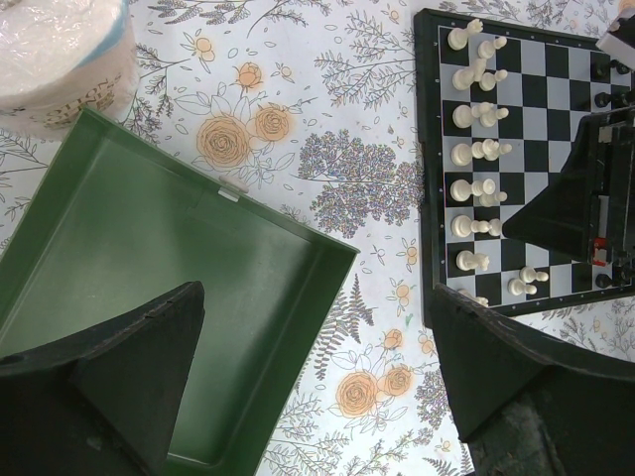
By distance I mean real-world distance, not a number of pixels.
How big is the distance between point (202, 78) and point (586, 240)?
29.5 cm

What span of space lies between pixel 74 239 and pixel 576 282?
463 mm

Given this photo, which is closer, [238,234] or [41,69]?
[41,69]

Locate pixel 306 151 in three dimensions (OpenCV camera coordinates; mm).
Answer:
(-10, -73, 313)

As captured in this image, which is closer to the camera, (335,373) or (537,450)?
(537,450)

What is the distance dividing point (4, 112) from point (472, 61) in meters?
0.347

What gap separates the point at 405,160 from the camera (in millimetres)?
346

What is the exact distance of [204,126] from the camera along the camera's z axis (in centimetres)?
28.5

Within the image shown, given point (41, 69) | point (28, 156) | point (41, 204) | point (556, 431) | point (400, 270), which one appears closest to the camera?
point (556, 431)

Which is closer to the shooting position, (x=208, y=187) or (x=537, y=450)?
(x=537, y=450)

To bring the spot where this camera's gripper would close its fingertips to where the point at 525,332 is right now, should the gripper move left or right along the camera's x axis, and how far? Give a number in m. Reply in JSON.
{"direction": "right", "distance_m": 0.053}

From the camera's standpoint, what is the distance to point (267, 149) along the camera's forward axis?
0.992 ft

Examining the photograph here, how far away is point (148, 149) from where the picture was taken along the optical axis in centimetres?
23.4

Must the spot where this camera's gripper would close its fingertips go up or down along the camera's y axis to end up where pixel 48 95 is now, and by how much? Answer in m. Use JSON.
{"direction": "up", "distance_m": 0.084}

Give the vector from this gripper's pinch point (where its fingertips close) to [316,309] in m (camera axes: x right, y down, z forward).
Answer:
(0.000, 0.031, 0.135)

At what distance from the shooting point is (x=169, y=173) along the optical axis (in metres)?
0.275

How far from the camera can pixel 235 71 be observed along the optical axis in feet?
0.957

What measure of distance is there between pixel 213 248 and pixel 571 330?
1.310 feet

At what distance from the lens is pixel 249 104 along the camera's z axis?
296mm

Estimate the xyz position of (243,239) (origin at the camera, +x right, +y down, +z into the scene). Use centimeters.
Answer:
(-5.8, -0.2, 29.6)

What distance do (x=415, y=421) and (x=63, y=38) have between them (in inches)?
14.87

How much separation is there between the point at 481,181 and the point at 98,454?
1.071 feet

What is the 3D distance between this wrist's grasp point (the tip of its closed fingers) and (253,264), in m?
0.159

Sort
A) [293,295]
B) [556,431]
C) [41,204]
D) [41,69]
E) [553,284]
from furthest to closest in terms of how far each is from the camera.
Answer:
[553,284], [293,295], [41,204], [41,69], [556,431]

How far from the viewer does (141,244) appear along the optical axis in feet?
0.889

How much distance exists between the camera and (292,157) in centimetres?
30.9

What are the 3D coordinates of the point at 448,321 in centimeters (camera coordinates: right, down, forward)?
(4.2, 2.6, 12.6)
